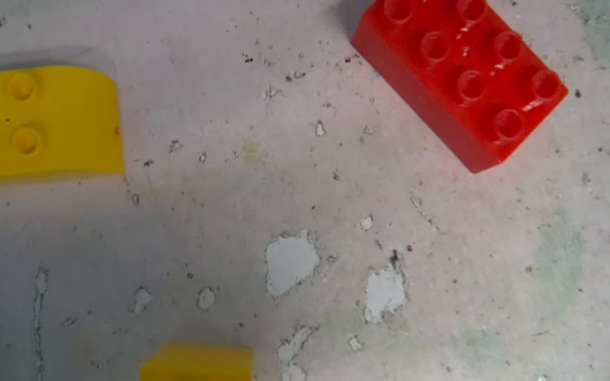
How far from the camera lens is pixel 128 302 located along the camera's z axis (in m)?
0.160

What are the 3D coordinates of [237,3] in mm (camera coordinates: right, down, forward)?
(-26, -63, 176)

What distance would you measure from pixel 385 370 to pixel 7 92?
0.514 ft

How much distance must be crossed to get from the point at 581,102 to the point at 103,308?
186 mm

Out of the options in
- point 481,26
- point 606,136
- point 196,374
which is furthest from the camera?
point 606,136

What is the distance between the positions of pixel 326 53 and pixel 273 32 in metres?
0.021

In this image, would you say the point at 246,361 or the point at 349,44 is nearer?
the point at 246,361

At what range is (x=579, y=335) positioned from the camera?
0.568 ft

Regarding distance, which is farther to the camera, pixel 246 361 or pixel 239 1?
pixel 239 1

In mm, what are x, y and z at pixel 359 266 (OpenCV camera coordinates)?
(18, 27, 169)

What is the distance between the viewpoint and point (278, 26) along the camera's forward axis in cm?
17.7

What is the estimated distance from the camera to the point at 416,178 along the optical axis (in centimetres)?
17.5

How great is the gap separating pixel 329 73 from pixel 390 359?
0.325ft

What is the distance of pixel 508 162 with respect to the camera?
0.179 metres

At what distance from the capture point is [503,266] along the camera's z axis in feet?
0.569

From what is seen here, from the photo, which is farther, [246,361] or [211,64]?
[211,64]

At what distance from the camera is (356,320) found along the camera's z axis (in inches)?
6.56

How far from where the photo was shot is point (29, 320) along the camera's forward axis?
0.514ft

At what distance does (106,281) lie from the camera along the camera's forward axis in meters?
0.161

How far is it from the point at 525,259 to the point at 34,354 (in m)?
0.179

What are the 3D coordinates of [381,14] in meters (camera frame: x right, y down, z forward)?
(0.023, -0.052, 0.159)

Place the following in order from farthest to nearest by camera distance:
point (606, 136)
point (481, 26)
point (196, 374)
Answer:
point (606, 136) > point (481, 26) > point (196, 374)

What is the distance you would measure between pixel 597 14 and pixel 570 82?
0.025 meters
